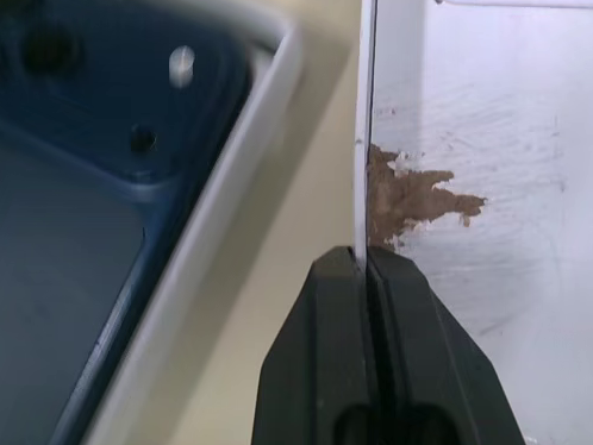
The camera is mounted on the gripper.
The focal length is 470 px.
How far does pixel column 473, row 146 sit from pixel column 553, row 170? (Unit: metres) 0.019 m
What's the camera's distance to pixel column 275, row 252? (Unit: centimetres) 12.1 cm
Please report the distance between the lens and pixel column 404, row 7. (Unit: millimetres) 115 mm
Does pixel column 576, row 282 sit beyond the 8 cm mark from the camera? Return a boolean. true
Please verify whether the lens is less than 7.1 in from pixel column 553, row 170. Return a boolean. true
